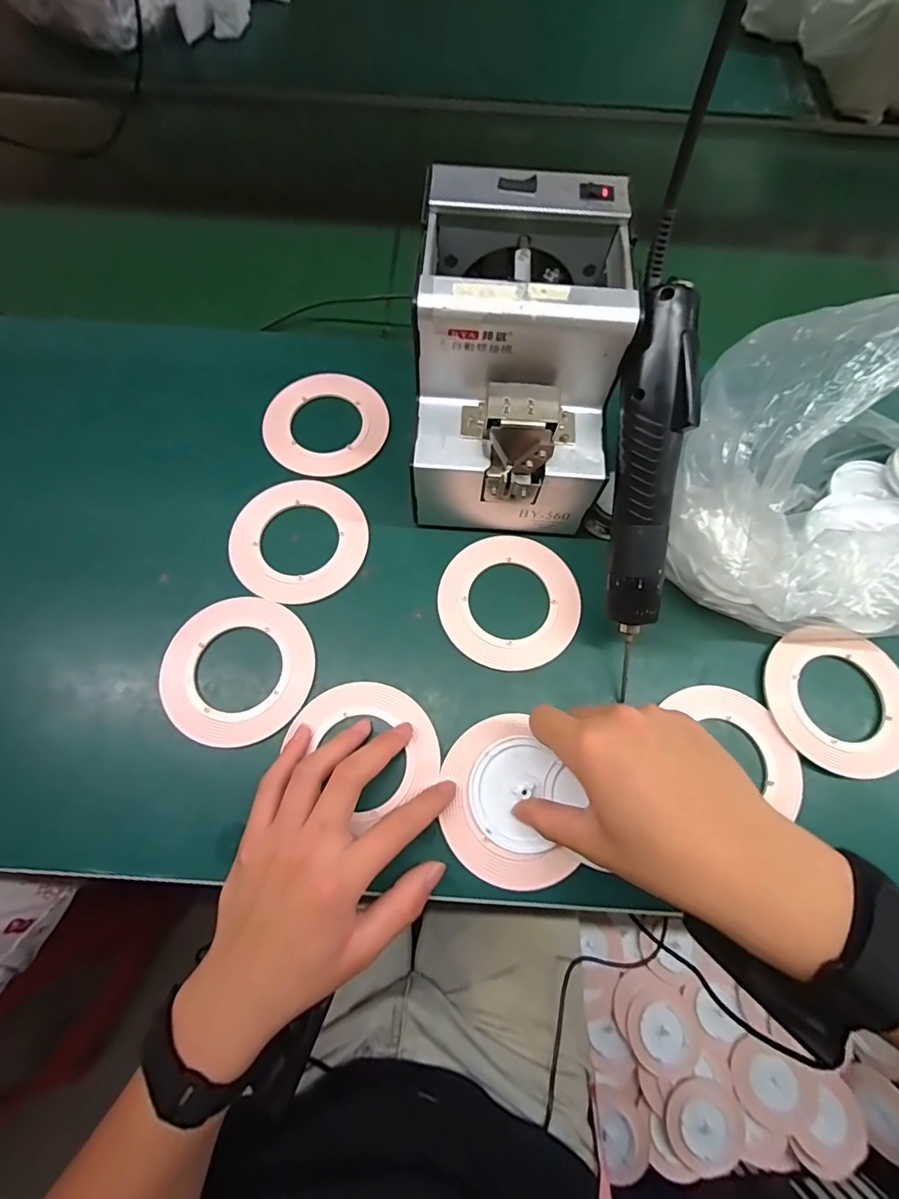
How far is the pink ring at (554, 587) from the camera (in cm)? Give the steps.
Edges: (437, 603), (581, 603)
Actual size ≈ 10.5 cm
Size in pixels = 581 − 437 = 144 px
Focal length ≈ 490 px
Depth = focal length × actual size ÷ size in pixels = 490 × 10.5 ÷ 144 = 35.7 cm
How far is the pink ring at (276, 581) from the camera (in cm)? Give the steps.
Edges: (228, 542), (369, 542)
Actual size ≈ 10.7 cm
Size in pixels = 369 − 228 = 141 px
Depth = focal length × actual size ÷ size in pixels = 490 × 10.7 ÷ 141 = 37.2 cm
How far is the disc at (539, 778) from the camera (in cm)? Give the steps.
Edges: (469, 776), (554, 845)
Actual size ≈ 6.8 cm
Size in pixels = √((554 − 469)² + (845 − 776)²) = 109 px
Depth = focal length × actual size ÷ size in pixels = 490 × 6.8 ÷ 109 = 30.6 cm
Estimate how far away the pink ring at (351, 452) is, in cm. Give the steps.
Edges: (262, 425), (389, 425)
Actual size ≈ 10.7 cm
Size in pixels = 389 − 262 = 127 px
Depth = focal length × actual size ÷ size in pixels = 490 × 10.7 ÷ 127 = 41.3 cm
